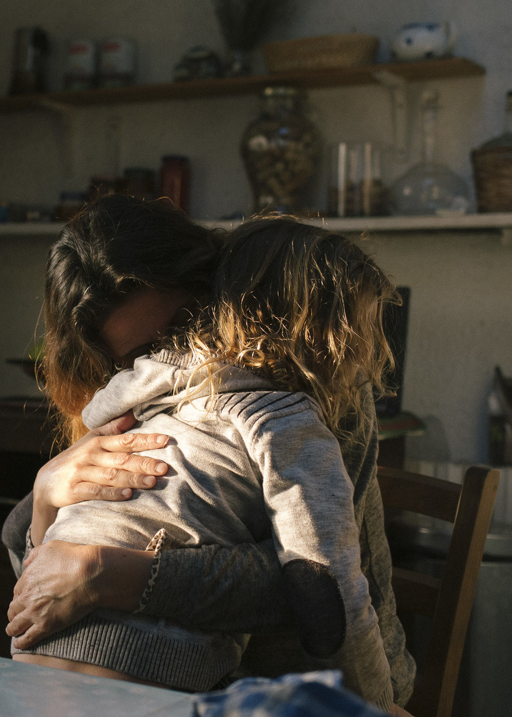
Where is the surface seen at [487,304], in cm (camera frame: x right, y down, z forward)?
(66, -15, 270)

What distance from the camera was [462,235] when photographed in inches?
107

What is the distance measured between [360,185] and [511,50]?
0.56 meters

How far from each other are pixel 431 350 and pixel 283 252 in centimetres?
185

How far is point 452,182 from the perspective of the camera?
2.62 meters

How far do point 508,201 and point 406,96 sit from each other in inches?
20.7

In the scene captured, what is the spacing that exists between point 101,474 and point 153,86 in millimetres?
2132

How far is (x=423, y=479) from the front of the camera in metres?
1.37

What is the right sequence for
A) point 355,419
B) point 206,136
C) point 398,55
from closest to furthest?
point 355,419 < point 398,55 < point 206,136

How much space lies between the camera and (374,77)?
2.64 meters

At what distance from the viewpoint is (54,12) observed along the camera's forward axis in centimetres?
339

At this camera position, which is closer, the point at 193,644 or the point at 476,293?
the point at 193,644

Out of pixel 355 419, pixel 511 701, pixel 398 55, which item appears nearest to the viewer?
pixel 355 419

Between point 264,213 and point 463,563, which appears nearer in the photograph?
point 463,563

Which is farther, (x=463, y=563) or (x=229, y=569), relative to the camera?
(x=463, y=563)

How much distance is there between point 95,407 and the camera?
1133 millimetres

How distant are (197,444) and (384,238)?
198cm

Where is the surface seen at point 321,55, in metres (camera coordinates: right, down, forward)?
(0.19, -0.86, 2.65)

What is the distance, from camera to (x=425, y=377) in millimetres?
2792

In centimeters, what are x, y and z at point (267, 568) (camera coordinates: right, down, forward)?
(1, 22, 95)

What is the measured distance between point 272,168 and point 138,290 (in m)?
1.73

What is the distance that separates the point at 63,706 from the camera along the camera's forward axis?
729 millimetres

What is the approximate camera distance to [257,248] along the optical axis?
1023 mm
